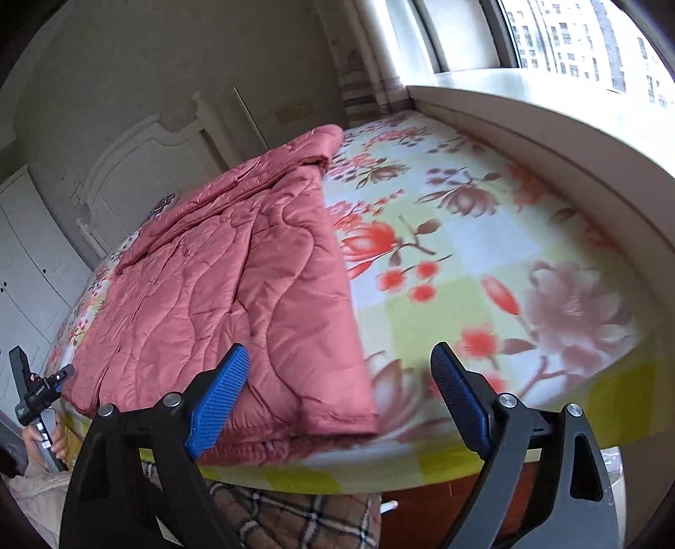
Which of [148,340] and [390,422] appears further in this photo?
[148,340]

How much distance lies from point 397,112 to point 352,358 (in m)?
0.57

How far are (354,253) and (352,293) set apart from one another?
0.138ft

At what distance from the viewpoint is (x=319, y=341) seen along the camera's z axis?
0.14 m

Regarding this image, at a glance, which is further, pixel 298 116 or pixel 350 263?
pixel 298 116

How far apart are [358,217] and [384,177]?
80mm

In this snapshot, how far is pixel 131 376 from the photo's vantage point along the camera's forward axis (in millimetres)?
169

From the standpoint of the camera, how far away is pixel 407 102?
46.9 centimetres

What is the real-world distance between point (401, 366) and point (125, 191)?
1.83m

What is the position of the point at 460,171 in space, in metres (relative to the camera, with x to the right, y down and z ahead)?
(0.128, -0.114, 0.237)

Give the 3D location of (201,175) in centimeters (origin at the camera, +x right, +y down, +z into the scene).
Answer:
(-74.1, -56.7, 118.8)

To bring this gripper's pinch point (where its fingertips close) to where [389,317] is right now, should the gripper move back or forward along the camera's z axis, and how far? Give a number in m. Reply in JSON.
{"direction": "forward", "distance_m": 0.023}

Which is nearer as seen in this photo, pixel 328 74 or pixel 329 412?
pixel 329 412

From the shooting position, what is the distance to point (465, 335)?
0.12 meters

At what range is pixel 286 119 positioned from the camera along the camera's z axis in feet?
3.46

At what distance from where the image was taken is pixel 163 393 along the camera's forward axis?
0.478ft

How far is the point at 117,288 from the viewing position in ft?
1.24

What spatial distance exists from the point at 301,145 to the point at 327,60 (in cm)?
93.9

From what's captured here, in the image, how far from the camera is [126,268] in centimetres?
41.6

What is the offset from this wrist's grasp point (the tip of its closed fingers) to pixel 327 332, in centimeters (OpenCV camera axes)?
(-0.7, -0.8, 1.2)

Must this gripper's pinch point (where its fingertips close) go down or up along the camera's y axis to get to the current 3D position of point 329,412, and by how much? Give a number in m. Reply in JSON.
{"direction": "down", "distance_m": 0.025}

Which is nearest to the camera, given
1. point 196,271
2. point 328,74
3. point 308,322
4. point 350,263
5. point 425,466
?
point 425,466

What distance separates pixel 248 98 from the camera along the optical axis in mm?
960

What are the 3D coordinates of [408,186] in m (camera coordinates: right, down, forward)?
(0.072, -0.097, 0.250)

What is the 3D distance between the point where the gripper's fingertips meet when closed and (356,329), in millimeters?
24

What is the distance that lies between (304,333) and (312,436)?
0.06 metres

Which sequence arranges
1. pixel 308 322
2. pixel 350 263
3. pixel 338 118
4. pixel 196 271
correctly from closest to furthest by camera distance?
1. pixel 308 322
2. pixel 350 263
3. pixel 196 271
4. pixel 338 118
